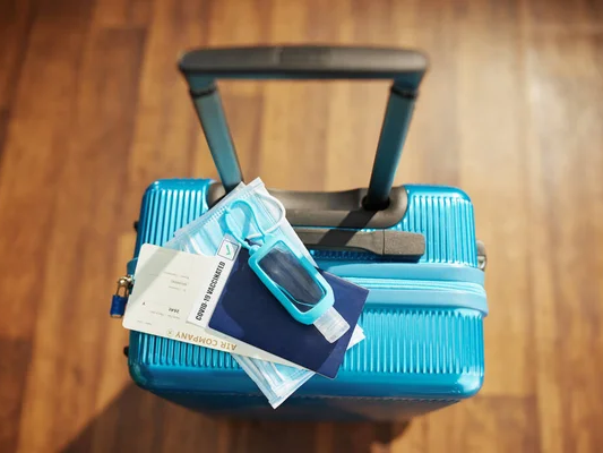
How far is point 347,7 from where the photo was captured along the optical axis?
1.20 metres

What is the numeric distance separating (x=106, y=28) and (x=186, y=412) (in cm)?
82

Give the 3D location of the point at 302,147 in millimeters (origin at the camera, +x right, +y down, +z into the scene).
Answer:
(2, -158, 1114)

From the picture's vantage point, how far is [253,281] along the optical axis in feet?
1.94

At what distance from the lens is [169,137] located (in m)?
1.12

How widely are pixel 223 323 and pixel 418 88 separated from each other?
12.1 inches

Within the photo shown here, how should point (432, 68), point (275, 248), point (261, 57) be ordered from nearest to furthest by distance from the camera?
point (261, 57) < point (275, 248) < point (432, 68)

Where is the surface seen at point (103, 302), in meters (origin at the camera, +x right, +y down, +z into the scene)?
(-0.37, 0.14, 1.04)

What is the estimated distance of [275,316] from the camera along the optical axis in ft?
1.91

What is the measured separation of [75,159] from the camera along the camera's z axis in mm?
1130

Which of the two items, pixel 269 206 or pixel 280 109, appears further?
pixel 280 109

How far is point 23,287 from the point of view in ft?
3.48

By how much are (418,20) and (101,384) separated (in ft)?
3.19

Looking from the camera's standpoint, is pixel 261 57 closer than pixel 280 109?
Yes

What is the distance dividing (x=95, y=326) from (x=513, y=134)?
901 mm

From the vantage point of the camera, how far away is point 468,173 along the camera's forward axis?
1104 mm

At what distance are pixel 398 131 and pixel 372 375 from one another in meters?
0.26

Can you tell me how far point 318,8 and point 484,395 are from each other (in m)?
0.85

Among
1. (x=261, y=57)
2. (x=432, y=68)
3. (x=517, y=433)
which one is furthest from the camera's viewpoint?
(x=432, y=68)

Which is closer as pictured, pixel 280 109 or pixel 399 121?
pixel 399 121

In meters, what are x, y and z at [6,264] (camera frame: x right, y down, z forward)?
(-0.58, 0.07, 1.07)

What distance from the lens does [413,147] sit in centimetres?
111

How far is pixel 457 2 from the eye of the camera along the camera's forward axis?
1.20 meters
